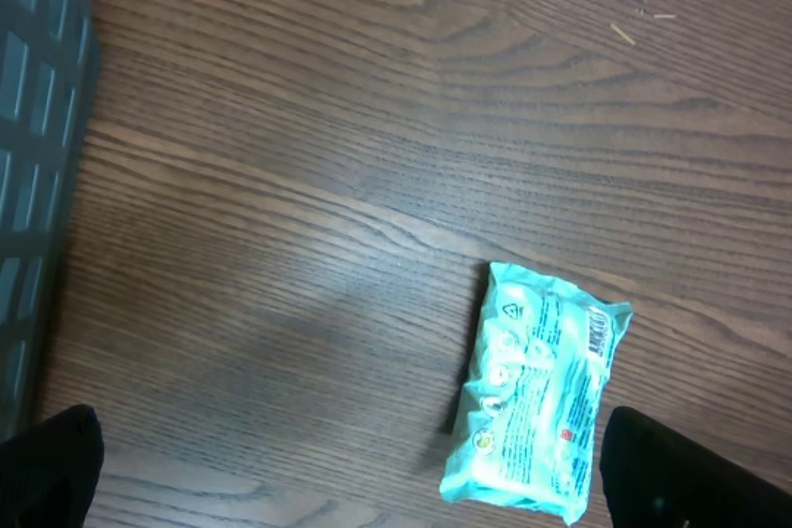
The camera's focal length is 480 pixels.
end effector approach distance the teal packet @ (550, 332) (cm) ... 13.9
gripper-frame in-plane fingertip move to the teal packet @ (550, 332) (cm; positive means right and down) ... (+10.9, +6.9)
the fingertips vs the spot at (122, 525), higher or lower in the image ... higher
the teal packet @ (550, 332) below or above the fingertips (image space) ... above
